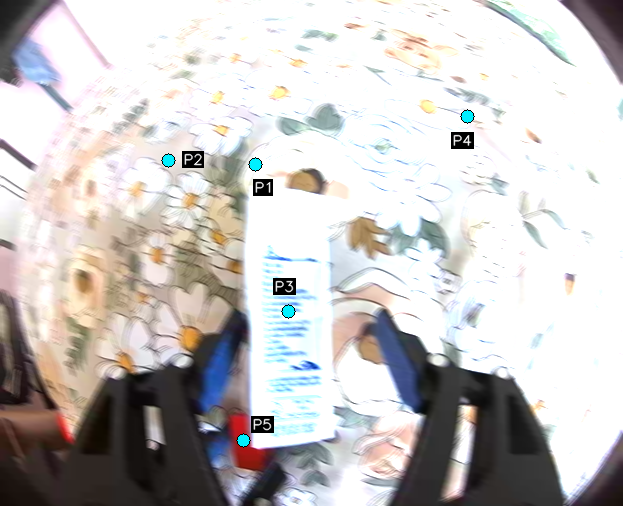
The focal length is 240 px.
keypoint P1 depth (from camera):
0.165 meters
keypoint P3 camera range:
0.102 meters
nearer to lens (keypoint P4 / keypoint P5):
keypoint P5
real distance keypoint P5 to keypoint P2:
0.225 meters
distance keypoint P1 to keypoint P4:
0.200 meters
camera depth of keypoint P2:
0.175 meters
